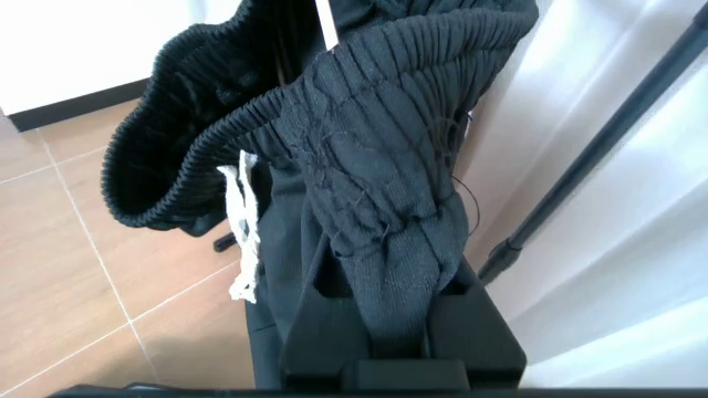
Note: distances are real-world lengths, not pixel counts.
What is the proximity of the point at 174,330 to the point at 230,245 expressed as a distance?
0.347m

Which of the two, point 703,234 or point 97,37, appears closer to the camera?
point 703,234

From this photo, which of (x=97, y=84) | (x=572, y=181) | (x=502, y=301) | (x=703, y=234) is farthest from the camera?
(x=97, y=84)

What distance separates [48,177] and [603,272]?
1887mm

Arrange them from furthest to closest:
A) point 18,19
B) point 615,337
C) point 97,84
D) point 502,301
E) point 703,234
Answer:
point 97,84 > point 18,19 > point 502,301 > point 615,337 > point 703,234

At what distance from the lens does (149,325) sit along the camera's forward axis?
1139 mm

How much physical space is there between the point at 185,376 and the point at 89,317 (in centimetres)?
37.6

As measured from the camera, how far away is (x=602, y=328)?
0.727 m

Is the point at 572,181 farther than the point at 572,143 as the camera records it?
No

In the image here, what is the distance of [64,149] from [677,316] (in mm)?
2060

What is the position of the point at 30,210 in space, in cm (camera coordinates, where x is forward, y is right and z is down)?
(131.2, -120.0, 5.1)

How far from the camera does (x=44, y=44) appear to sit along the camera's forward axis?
1398 mm

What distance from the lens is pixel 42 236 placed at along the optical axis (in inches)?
49.55

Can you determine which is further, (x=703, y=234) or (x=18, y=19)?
(x=18, y=19)

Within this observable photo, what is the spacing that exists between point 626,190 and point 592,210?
0.214 ft

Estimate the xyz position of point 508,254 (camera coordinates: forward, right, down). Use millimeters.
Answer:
(501, 222, 82)

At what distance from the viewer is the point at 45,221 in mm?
1297

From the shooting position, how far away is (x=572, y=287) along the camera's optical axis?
2.629 ft

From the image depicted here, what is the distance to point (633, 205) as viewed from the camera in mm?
621

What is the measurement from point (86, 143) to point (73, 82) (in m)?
0.274

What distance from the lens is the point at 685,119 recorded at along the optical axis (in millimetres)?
483

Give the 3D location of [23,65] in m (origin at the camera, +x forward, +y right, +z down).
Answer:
(1.402, -1.306, -0.524)

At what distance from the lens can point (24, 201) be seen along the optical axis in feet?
4.364
